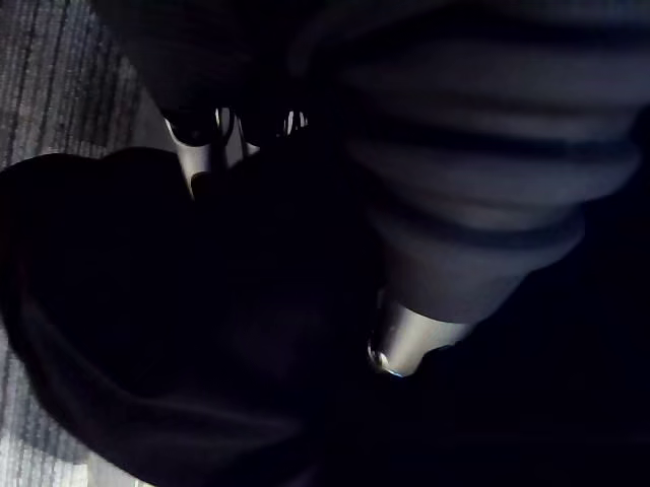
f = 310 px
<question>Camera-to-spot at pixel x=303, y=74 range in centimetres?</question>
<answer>7.0 centimetres</answer>
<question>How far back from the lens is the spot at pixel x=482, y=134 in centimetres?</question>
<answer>5.1 centimetres</answer>
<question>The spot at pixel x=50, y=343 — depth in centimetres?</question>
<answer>9.7 centimetres</answer>
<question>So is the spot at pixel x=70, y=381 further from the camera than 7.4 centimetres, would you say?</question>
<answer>yes</answer>
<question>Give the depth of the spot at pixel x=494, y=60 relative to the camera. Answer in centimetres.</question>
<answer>4.6 centimetres</answer>
